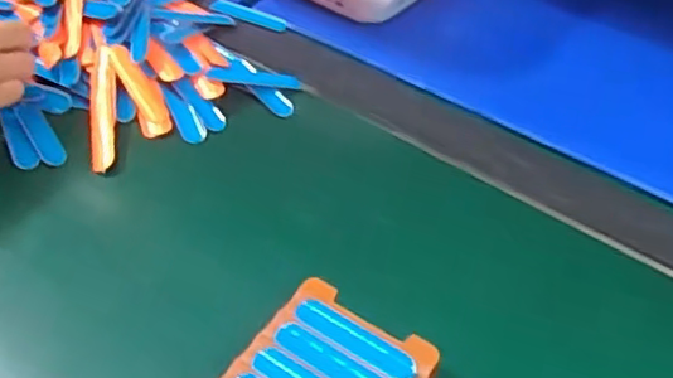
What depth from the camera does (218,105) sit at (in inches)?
19.16

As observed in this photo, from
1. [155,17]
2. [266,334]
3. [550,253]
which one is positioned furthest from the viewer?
[155,17]

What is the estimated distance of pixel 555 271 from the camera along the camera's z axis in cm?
39.7

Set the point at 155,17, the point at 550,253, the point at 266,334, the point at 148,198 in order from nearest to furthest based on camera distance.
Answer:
1. the point at 266,334
2. the point at 550,253
3. the point at 148,198
4. the point at 155,17

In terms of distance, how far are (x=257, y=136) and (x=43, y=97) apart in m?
0.140

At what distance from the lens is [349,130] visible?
1.540ft

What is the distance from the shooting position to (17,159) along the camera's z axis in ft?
1.493

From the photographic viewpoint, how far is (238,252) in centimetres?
41.4

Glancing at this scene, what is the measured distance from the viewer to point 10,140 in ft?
1.529

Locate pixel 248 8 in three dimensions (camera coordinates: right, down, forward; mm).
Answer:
(-65, -133, 558)

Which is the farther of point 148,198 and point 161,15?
point 161,15

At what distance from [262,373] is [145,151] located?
0.176 meters

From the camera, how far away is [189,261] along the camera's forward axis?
414 millimetres

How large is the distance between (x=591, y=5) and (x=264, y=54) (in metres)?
0.257

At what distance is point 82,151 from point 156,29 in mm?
101

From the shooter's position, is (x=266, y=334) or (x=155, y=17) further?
(x=155, y=17)

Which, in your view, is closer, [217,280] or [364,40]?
[217,280]

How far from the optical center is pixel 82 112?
0.487 metres

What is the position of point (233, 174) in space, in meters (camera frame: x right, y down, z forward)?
(-0.061, -0.009, 0.456)

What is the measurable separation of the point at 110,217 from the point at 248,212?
0.252 ft

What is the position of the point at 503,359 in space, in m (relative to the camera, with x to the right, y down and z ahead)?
(0.078, 0.079, 0.370)

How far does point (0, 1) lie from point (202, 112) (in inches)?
7.53

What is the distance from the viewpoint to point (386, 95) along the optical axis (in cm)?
49.5
